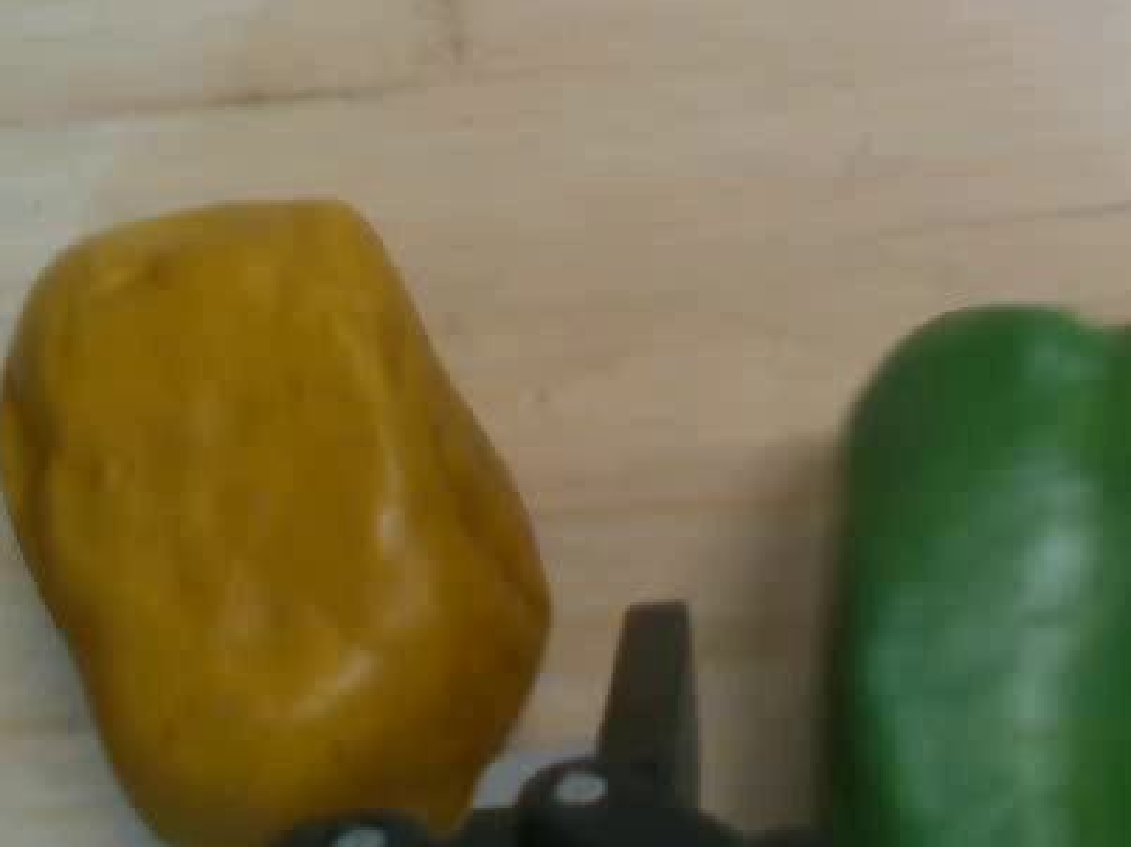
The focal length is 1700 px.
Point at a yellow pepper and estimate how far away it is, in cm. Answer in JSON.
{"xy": [268, 513], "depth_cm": 20.6}
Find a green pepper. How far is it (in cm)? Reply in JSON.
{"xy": [1095, 612], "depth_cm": 19.3}
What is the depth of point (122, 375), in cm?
21.1
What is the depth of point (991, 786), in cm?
18.5
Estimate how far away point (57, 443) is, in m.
0.21
